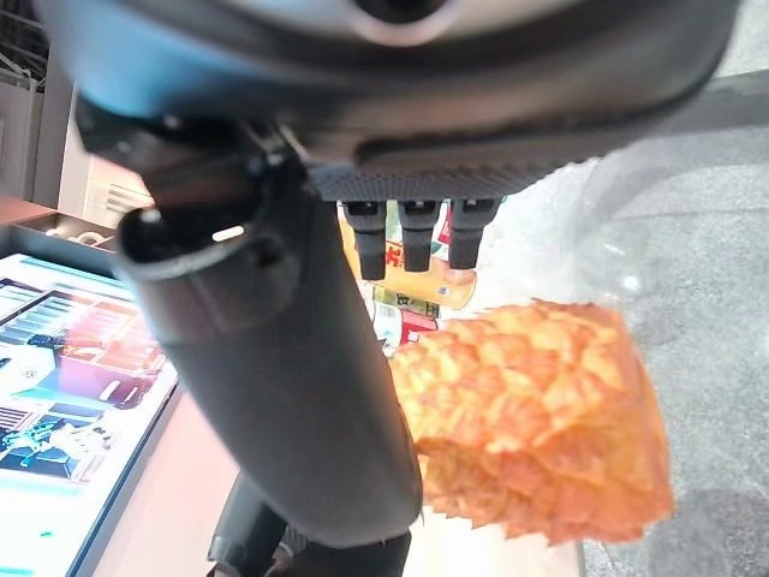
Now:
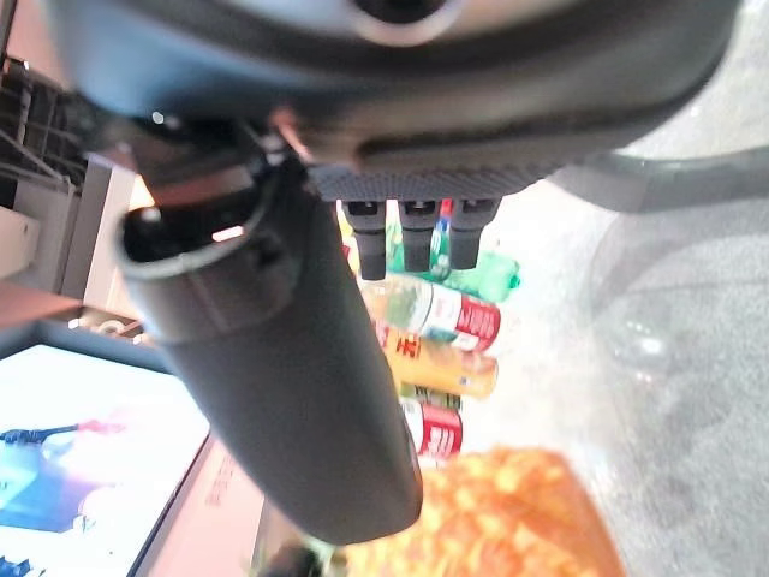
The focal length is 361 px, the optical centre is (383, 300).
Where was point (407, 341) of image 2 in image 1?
[391, 251]
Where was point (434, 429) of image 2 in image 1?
[412, 332]
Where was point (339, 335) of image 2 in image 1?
on the gripper
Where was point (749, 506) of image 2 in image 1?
[687, 412]
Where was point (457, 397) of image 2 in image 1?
[436, 306]
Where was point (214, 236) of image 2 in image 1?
on the gripper
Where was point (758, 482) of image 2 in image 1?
[699, 393]
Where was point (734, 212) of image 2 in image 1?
[729, 140]
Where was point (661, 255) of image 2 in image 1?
[651, 182]
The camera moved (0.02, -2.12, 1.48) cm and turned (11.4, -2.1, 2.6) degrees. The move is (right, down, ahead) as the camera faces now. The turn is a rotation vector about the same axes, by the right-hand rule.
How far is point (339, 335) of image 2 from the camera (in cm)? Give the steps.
Match in image 1: it moves with the camera, so can't triangulate
Estimated depth ≈ 5.9 cm
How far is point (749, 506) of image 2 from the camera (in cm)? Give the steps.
Match in image 1: (687, 412)
Lens distortion: too large to triangulate
Estimated depth ≈ 42.2 cm
